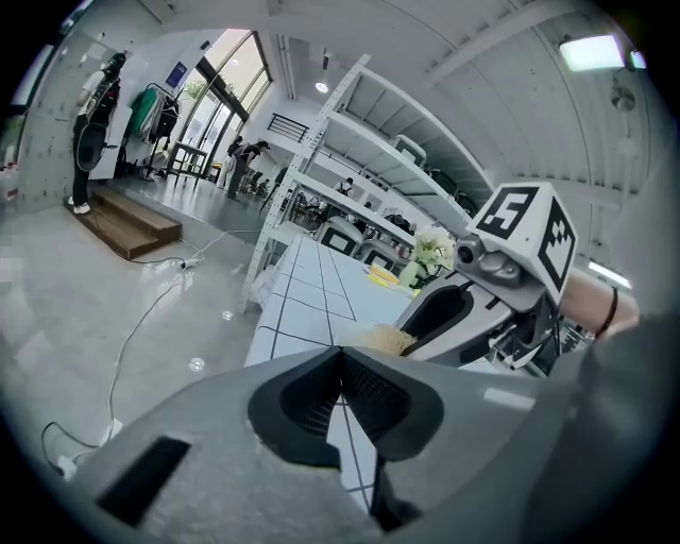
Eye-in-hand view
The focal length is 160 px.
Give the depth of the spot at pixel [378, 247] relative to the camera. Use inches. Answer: 49.6 inches.
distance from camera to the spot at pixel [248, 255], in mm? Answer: 1490 millimetres.
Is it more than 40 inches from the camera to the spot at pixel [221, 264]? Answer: Yep.
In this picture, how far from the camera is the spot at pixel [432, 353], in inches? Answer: 4.1 inches.
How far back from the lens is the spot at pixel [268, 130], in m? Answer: 4.694 metres.
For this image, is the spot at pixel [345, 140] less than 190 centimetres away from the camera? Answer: Yep.
